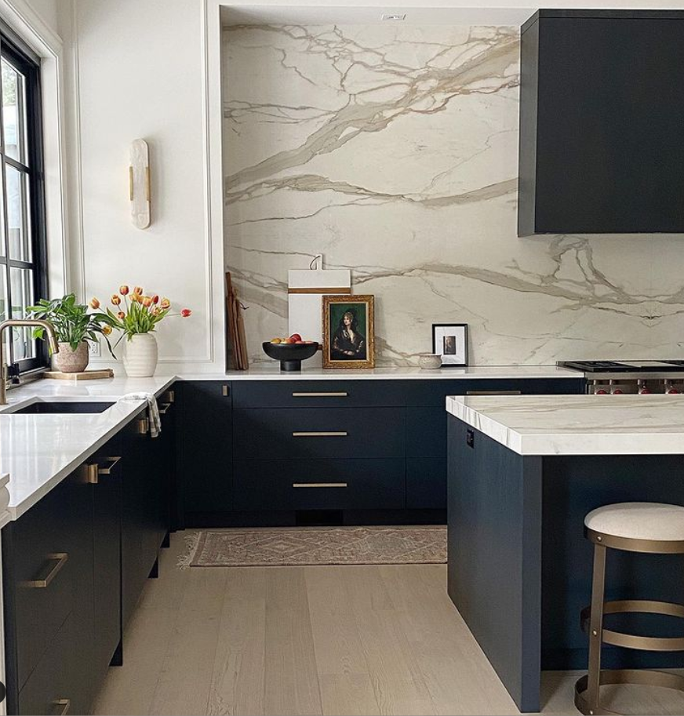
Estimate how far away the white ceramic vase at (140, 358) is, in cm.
450.8
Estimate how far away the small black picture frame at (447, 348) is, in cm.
518.8
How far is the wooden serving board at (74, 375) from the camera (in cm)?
428.9
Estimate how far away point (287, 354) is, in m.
4.801
